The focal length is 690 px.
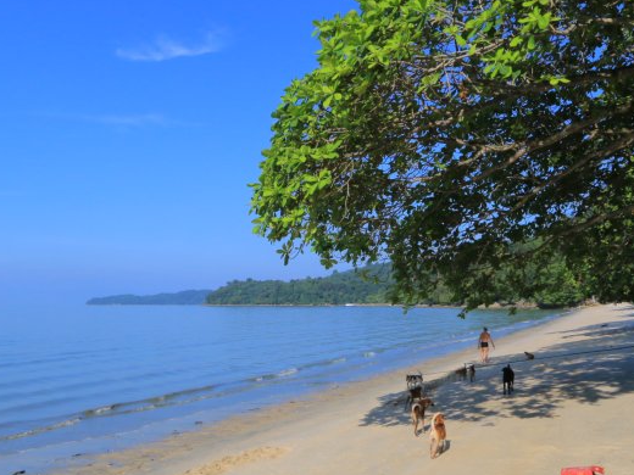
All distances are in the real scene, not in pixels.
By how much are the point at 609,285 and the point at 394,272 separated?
82.1ft

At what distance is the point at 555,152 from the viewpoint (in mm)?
13296

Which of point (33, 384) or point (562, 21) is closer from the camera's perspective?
point (562, 21)

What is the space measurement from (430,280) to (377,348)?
37.7 metres

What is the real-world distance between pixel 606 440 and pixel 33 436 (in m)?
16.2

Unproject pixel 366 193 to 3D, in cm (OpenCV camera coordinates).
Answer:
(80, -73, 1122)

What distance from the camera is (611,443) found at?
33.4ft

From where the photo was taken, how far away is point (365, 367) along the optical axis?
38637 millimetres

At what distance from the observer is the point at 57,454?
17466mm

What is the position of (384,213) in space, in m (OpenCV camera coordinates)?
(1.21, -0.43, 12.38)

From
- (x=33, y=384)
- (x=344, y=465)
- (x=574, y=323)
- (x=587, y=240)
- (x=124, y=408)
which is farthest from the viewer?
(x=574, y=323)

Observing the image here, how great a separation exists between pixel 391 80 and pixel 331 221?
2811mm

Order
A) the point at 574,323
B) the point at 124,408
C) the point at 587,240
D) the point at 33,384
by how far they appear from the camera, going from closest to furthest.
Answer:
the point at 587,240
the point at 124,408
the point at 33,384
the point at 574,323

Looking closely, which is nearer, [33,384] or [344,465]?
[344,465]

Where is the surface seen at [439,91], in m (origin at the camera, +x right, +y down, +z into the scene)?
(1.82, -2.17, 10.24)

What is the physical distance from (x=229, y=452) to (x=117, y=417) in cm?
891

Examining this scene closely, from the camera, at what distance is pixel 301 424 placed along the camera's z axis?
1932 centimetres

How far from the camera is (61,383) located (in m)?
32.7

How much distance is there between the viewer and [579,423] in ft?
39.6

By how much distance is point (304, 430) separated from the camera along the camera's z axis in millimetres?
17641

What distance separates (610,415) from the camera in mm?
12379

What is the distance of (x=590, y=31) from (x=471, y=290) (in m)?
7.94

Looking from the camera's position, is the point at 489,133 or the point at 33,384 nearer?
the point at 489,133
